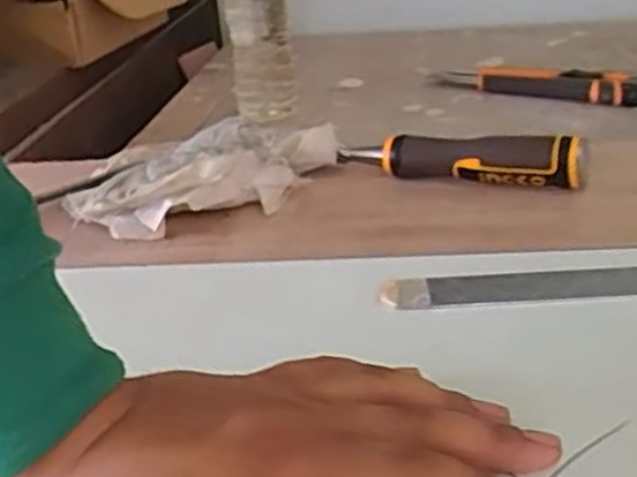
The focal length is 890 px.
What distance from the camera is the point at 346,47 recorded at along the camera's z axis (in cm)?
101.1

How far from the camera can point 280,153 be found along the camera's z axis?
23.72 inches

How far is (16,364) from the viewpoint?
0.271 meters

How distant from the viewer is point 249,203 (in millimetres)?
580

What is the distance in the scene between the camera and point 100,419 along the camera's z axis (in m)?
0.279

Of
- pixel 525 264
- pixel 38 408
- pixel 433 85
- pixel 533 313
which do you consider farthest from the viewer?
pixel 433 85

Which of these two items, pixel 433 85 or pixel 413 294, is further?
pixel 433 85

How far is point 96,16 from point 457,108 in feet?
1.176

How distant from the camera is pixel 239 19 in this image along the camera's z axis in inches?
29.95

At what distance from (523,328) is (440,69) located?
21.12 inches

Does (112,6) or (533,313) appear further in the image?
(112,6)

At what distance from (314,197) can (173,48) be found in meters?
0.614

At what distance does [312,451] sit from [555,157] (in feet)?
1.095

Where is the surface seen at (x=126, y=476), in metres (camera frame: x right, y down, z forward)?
(-0.056, 0.070, 0.260)

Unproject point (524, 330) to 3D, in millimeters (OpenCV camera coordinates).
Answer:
(90, 40, 390)

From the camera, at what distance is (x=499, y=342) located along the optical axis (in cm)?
38.3

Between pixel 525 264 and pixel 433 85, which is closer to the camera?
pixel 525 264

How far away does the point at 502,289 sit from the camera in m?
0.424

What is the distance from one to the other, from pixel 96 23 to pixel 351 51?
0.954 feet

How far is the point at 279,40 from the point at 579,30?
37.5 cm

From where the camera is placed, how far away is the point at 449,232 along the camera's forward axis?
53.0 centimetres

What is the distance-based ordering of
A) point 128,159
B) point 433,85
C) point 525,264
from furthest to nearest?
point 433,85
point 128,159
point 525,264

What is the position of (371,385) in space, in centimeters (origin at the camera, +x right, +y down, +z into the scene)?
(1.9, 5.2, 31.3)
